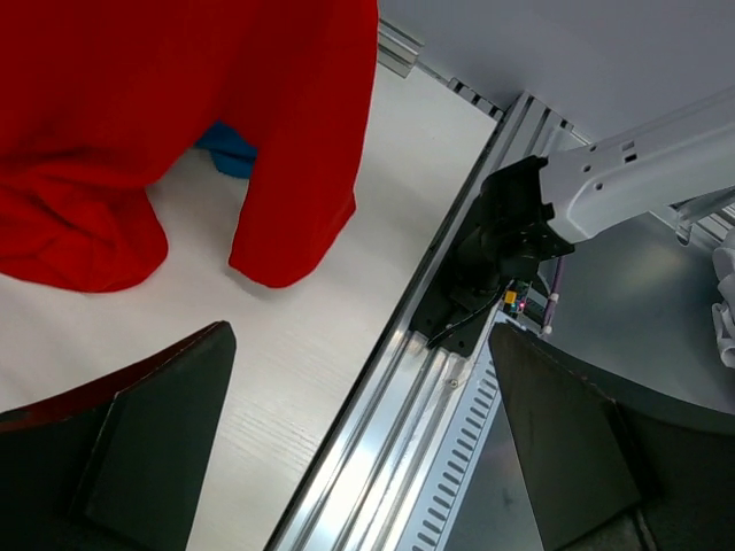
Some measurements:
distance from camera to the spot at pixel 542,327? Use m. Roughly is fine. 0.50 meters
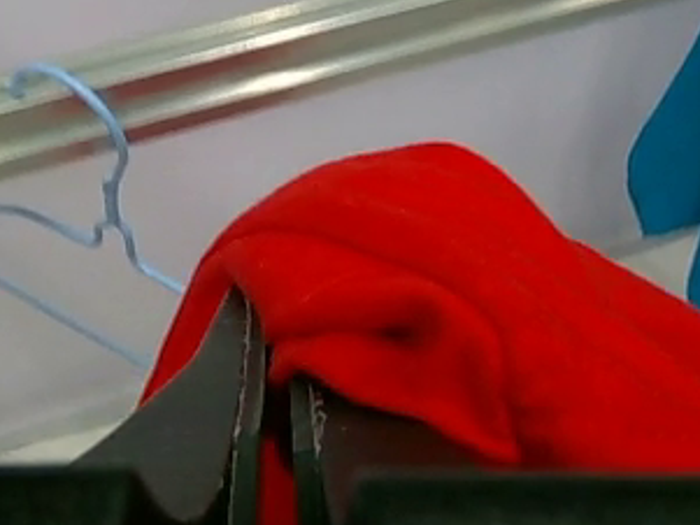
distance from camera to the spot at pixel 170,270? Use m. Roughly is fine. 0.79 meters
